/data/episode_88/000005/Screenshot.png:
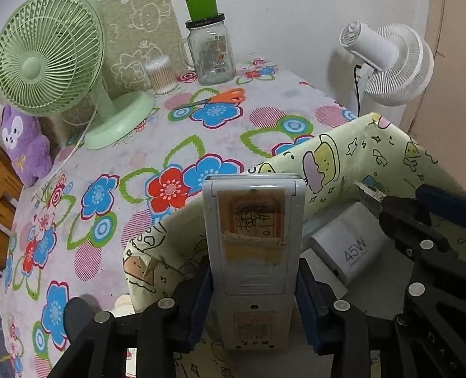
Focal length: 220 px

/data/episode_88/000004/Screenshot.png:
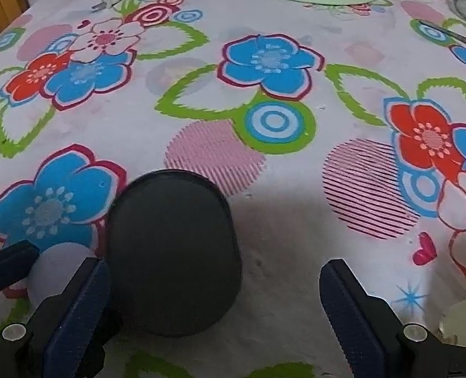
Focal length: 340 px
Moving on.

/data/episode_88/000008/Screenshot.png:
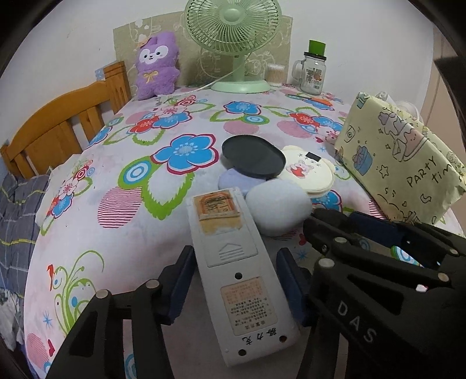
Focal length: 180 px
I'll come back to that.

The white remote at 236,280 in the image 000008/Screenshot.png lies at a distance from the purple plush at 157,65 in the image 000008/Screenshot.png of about 53.3 centimeters.
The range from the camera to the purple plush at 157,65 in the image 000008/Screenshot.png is 34.8 centimeters.
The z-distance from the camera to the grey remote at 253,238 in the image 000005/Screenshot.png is 9.5 centimeters.
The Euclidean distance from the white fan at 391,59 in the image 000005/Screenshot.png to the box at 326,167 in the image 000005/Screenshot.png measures 57.7 centimeters.
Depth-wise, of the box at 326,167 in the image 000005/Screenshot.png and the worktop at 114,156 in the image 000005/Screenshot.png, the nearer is the box.
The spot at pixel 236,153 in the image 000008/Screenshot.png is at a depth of 18.1 centimeters.
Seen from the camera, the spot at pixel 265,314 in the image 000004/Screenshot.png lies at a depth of 13.4 centimeters.
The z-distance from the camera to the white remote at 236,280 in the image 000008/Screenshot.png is 9.5 centimeters.
